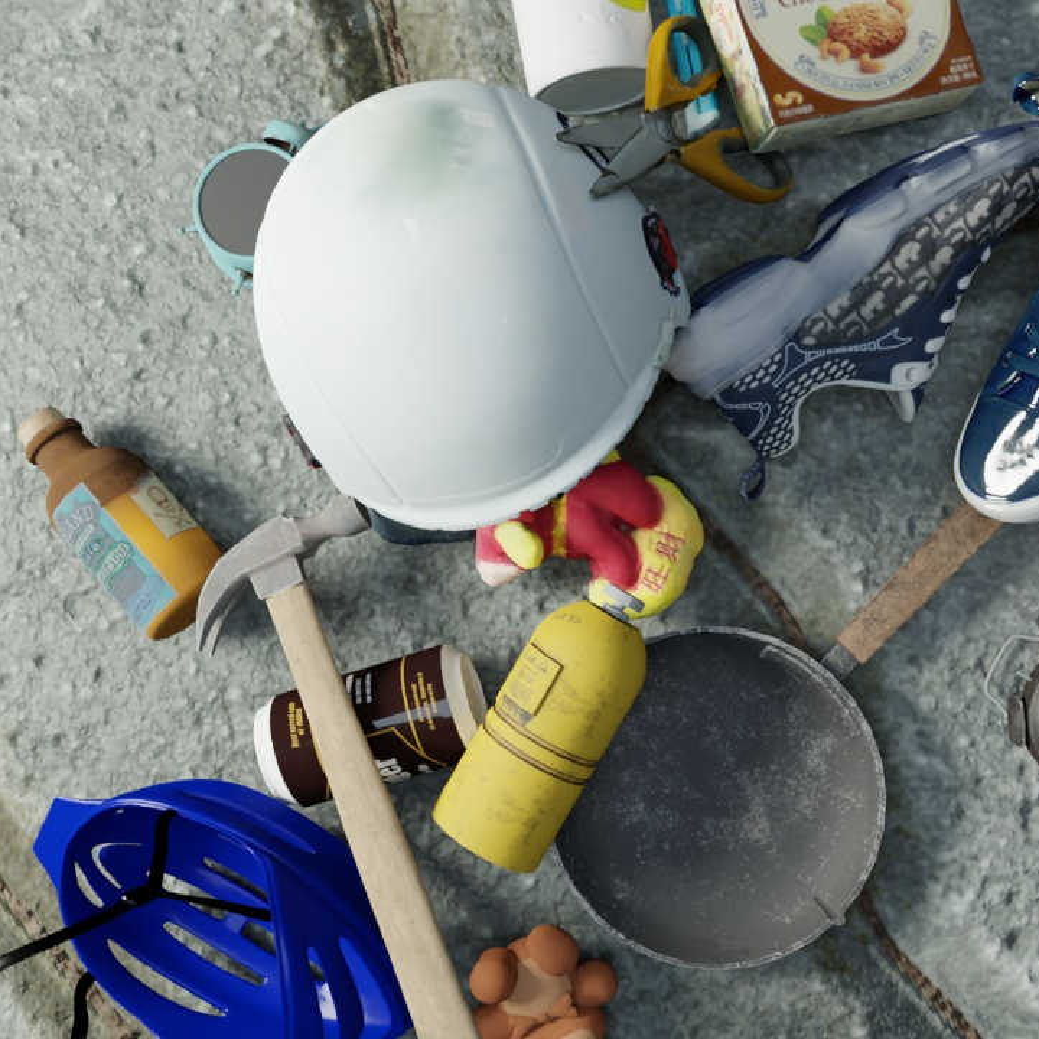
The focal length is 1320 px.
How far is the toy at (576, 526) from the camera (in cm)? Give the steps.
Edges: (475, 536), (703, 536)
Real size ≈ 13.8 cm
Apparent size = 703 − 475 = 228 px
Distance from the camera = focal length × real size / apparent size = 1320 × 13.8 / 228 = 79.9 cm
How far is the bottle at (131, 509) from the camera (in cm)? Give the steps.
Edges: (24, 418), (194, 621)
Real size ≈ 16.4 cm
Apparent size = √((194 − 24)² + (621 − 418)²) = 265 px
Distance from the camera = focal length × real size / apparent size = 1320 × 16.4 / 265 = 81.7 cm
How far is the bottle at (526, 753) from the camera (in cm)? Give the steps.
Edges: (612, 615), (475, 856)
Real size ≈ 15.8 cm
Apparent size = √((612 − 475)² + (856 − 615)²) = 277 px
Distance from the camera = focal length × real size / apparent size = 1320 × 15.8 / 277 = 75.3 cm
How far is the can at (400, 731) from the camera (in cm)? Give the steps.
Edges: (258, 764), (484, 694)
Real size ≈ 14.3 cm
Apparent size = √((484 − 258)² + (764 − 694)²) = 237 px
Distance from the camera = focal length × real size / apparent size = 1320 × 14.3 / 237 = 79.6 cm
